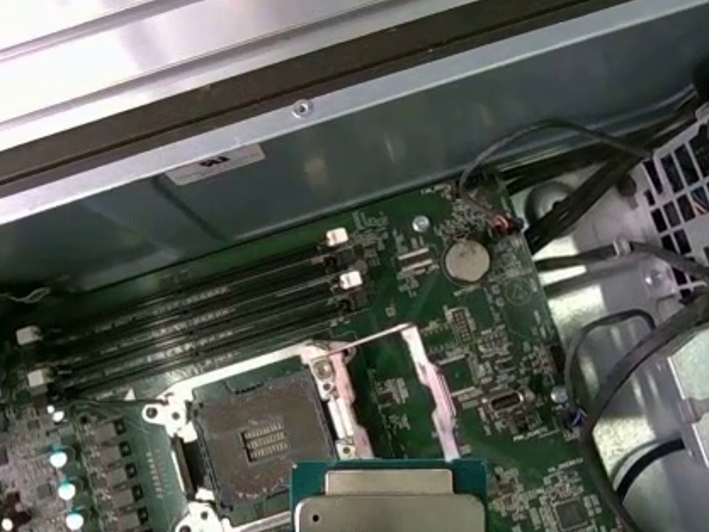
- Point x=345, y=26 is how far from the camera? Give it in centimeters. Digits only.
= 35.2
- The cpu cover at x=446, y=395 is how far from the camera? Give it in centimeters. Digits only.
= 31.0
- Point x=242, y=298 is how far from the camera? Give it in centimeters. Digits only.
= 31.6
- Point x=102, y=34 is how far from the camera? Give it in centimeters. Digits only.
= 35.4
